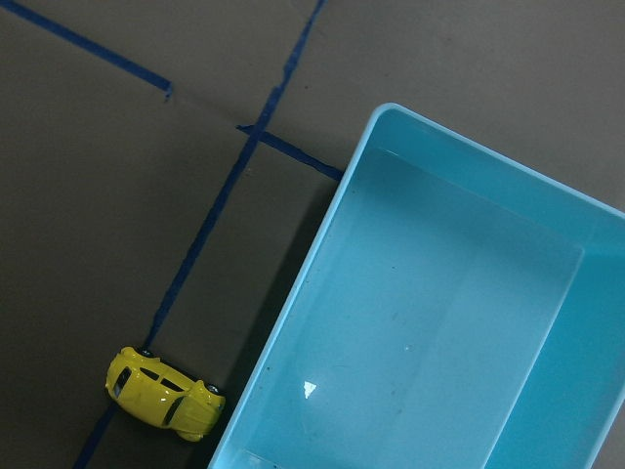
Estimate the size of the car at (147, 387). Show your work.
Actual size ≈ 10.3 cm
Opposite edges: (110, 367), (215, 423)
Size in pixels = √((215 - 110)² + (423 - 367)²) = 119 px
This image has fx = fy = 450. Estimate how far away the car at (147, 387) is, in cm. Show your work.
Distance from the camera = focal length · actual size / size in pixels = 450 · 10.3 / 119 = 38.9 cm
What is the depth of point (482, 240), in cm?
41.4
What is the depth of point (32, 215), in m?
0.41
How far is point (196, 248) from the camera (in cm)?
41.3
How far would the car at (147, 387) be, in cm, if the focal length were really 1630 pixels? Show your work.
Distance from the camera = focal length · actual size / size in pixels = 1630 · 10.3 / 119 = 141.1 cm
